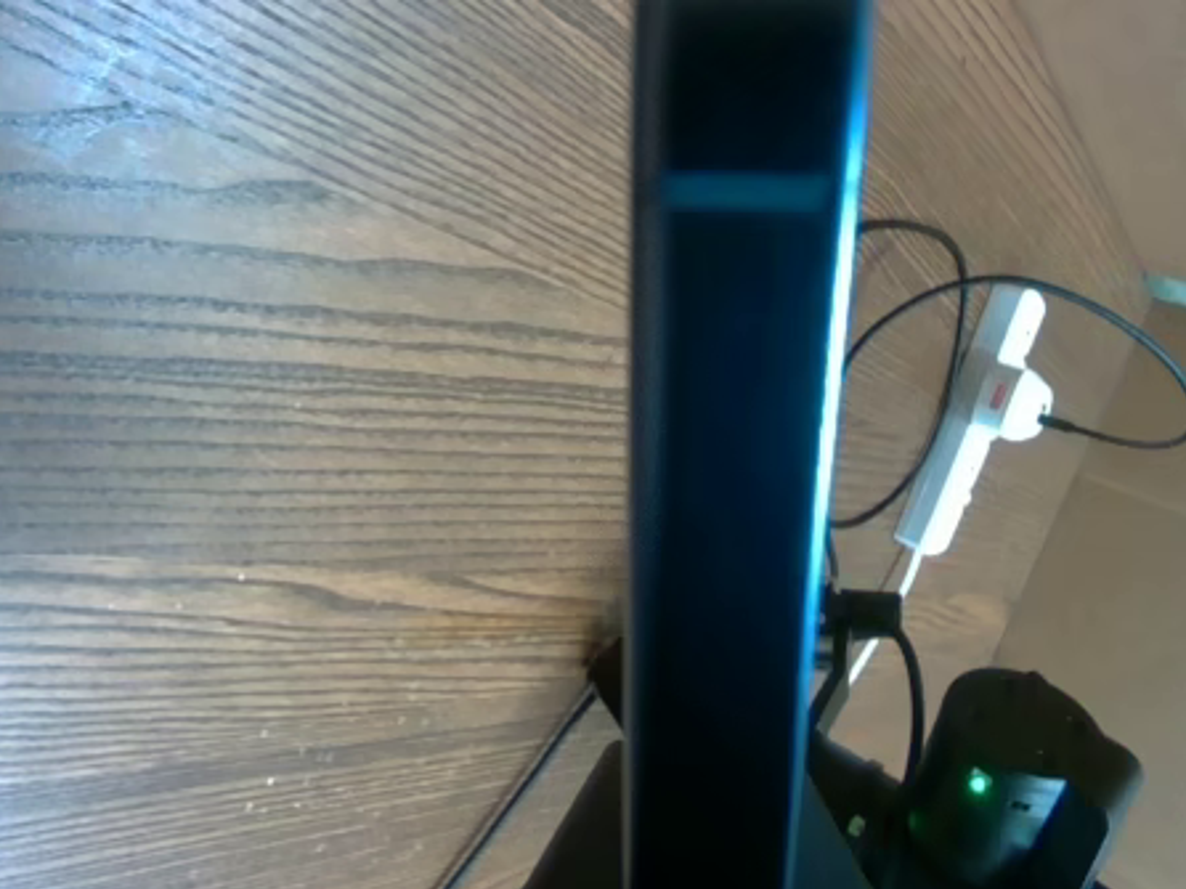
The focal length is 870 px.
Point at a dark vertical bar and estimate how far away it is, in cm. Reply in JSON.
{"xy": [752, 65], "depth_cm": 4.3}
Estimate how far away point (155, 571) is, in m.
0.253
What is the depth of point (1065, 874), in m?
0.301
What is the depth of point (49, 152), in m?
0.199
